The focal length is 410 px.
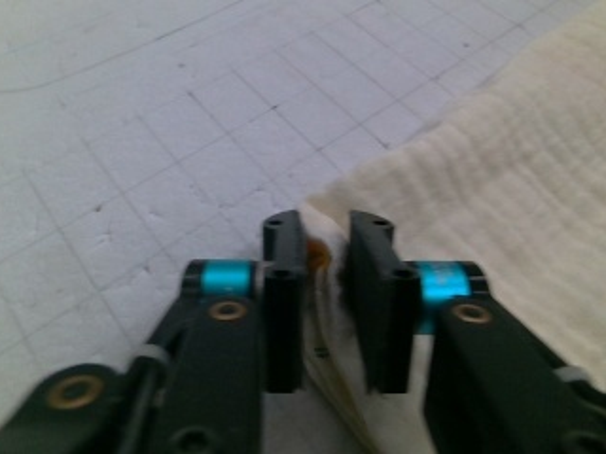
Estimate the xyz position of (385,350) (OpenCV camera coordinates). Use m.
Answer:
(0.015, 0.023, 0.077)

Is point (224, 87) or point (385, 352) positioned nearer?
point (385, 352)

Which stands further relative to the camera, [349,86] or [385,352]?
[349,86]

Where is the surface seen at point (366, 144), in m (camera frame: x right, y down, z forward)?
(0.021, -0.028, 0.140)

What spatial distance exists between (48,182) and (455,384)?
120mm

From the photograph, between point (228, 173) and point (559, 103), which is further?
point (559, 103)

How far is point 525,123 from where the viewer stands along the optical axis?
0.145 m

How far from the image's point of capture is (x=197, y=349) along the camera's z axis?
2.36 inches

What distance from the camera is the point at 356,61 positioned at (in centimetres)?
16.2

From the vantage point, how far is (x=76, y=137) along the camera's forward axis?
12.8 centimetres

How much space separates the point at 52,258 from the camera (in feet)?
0.351

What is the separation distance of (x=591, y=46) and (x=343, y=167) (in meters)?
0.126

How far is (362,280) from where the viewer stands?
0.087 m

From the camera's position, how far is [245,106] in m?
0.143

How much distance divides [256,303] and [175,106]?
0.095m

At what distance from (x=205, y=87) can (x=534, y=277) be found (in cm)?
12.0

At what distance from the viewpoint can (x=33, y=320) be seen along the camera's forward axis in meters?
0.098

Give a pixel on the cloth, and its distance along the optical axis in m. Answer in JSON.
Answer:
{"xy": [544, 171], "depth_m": 0.140}
